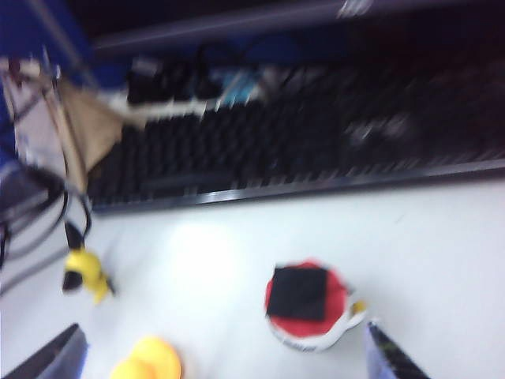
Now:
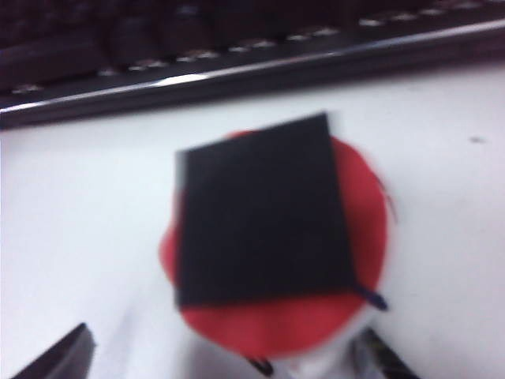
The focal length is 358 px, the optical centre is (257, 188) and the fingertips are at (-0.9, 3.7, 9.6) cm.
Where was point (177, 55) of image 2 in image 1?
[266, 184]
